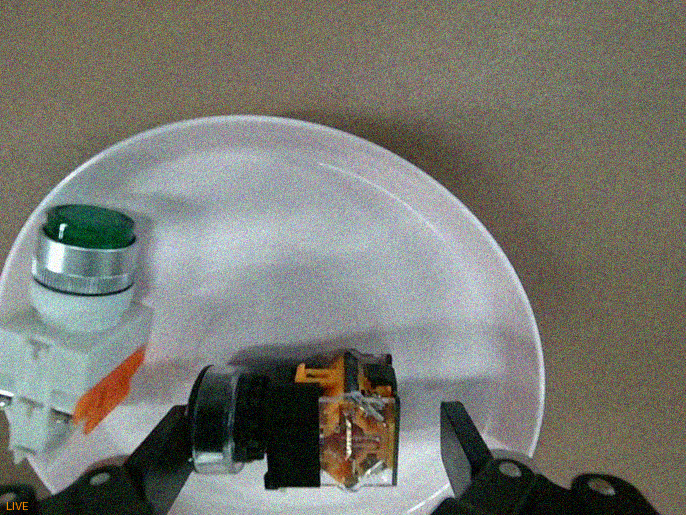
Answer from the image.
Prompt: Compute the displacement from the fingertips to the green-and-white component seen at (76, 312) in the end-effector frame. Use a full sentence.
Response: In gripper coordinates, the offset from the fingertips to the green-and-white component seen at (76, 312) is 69 millimetres to the left, 48 millimetres up and 36 millimetres back.

